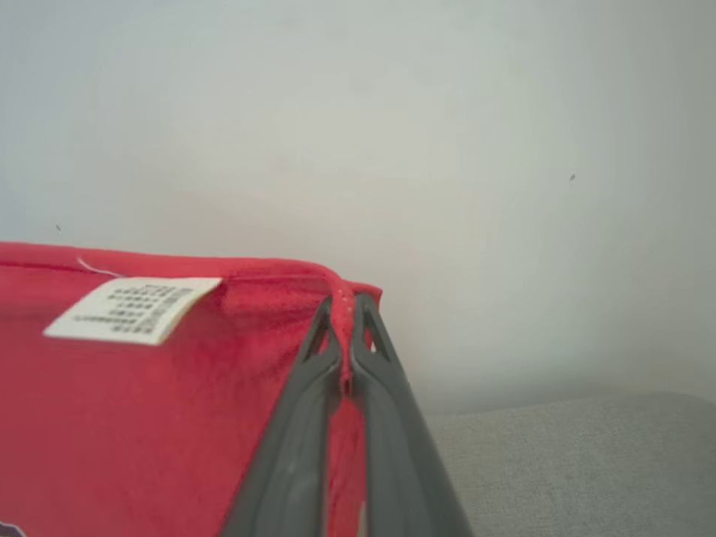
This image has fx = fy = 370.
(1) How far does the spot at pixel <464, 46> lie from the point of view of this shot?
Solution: approx. 346 millimeters
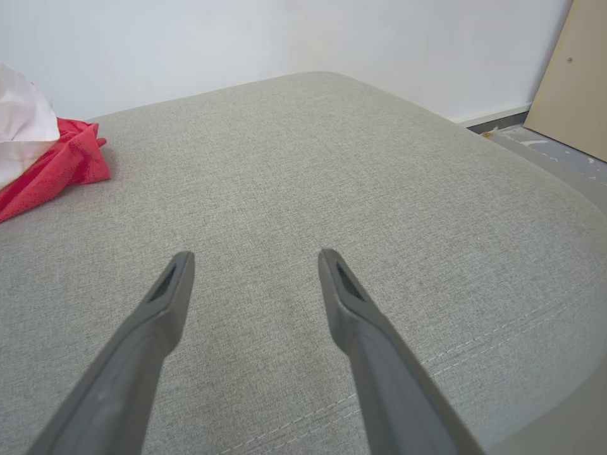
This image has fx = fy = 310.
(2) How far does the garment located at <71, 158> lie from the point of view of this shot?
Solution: approx. 229 millimeters
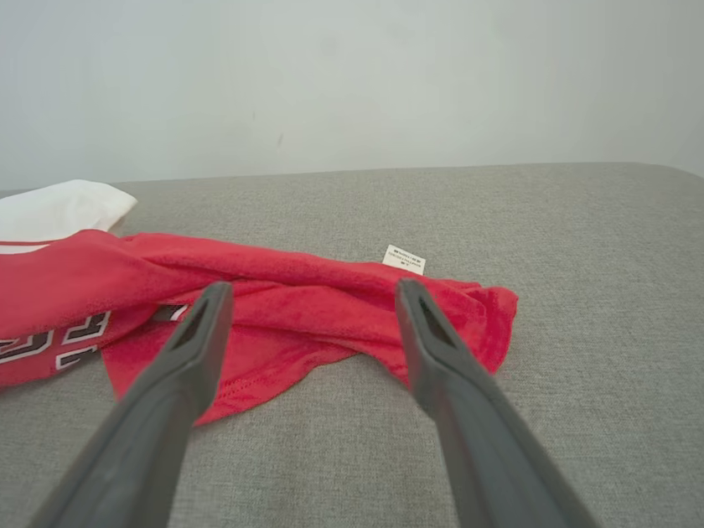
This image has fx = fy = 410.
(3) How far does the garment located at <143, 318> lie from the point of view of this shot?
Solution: approx. 223 millimeters
